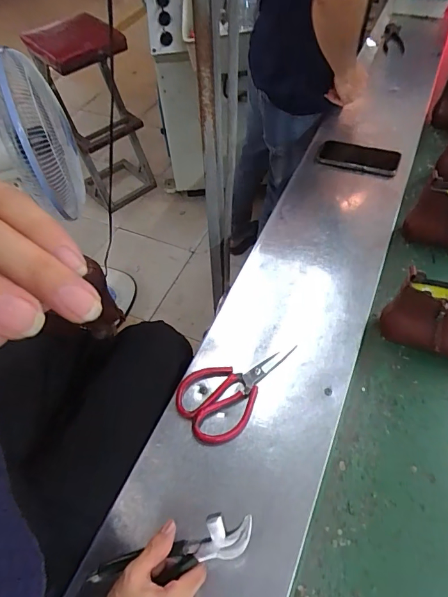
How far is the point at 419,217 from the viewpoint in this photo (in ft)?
2.429

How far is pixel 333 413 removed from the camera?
0.565 metres

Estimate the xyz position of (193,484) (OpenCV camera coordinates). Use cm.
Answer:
(-3.9, 23.8, 51.5)

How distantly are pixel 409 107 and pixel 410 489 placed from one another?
93.1 centimetres

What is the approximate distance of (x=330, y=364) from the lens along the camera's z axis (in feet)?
2.001

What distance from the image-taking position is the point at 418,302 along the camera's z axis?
0.580 meters

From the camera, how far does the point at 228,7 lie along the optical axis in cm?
118.1

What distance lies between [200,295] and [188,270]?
147mm

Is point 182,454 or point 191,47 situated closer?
point 182,454

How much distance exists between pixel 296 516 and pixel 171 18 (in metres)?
1.399

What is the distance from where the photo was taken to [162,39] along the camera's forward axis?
4.240ft

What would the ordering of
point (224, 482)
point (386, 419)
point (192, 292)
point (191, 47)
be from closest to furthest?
point (224, 482) < point (386, 419) < point (191, 47) < point (192, 292)

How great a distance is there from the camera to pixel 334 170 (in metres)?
0.889

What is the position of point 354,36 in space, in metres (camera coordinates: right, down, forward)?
(0.242, -0.485, 0.744)

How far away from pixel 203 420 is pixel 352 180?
0.614 m

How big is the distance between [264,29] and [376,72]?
1.151ft

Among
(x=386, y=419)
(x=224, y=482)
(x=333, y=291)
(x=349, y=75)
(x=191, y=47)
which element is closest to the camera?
(x=224, y=482)

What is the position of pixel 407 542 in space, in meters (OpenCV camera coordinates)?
(0.227, 0.303, 0.499)

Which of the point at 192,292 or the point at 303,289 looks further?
the point at 192,292

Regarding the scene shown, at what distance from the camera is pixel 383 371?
2.054 feet

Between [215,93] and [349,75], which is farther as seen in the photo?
[349,75]

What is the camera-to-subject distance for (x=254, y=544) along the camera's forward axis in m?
0.479

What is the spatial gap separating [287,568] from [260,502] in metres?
0.073
